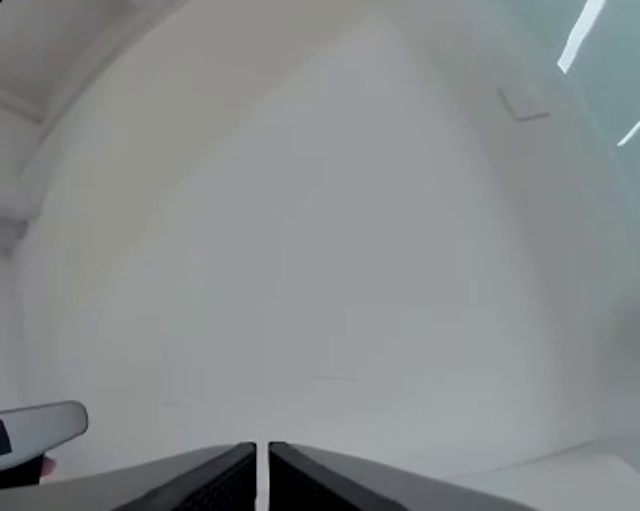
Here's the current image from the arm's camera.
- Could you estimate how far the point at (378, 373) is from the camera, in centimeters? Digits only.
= 52.2
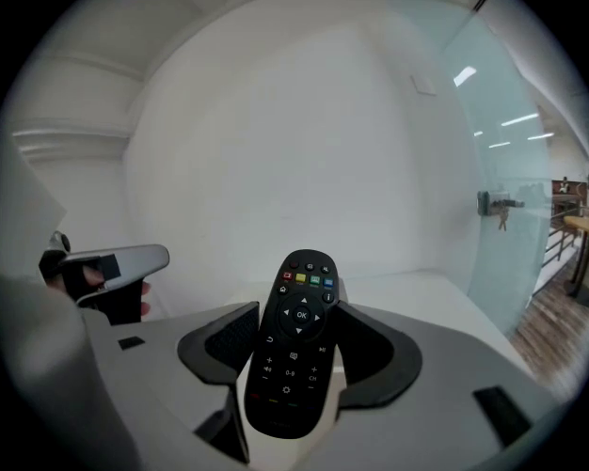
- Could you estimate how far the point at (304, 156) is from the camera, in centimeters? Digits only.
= 43.2
